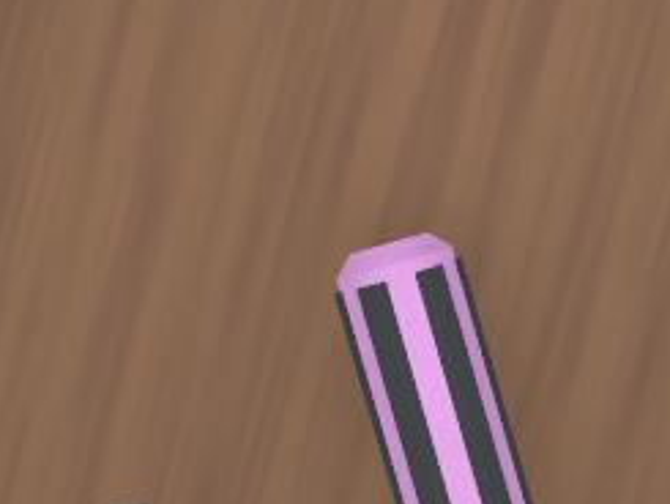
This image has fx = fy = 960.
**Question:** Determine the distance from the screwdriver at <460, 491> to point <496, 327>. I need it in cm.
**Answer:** Looks like 2.9 centimeters.

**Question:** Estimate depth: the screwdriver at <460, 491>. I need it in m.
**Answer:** 0.137 meters or so.

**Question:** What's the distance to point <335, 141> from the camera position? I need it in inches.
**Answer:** 6.2 inches, roughly.

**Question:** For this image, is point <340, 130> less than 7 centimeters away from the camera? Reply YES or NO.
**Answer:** NO

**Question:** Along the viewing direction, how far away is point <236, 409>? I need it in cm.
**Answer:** It's about 16.1 centimeters away.

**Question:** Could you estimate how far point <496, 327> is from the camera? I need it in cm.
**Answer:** Depth: 15.4 centimeters.

